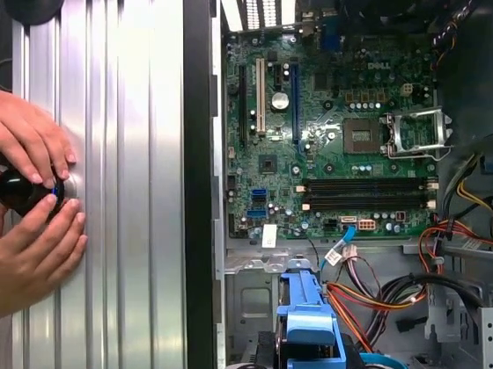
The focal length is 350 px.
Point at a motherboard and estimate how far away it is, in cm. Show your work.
Location: (312, 104)
Opposite edges: (331, 40), (331, 236)
Size in the image = 236 - 40 = 196 px
Physical size ≈ 22.7 cm
Distance = focal length · physical size / size in the image = 350 · 22.7 / 196 = 40.5 cm
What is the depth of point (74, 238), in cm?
40.9
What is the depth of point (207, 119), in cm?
25.2
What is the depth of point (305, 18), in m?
0.379
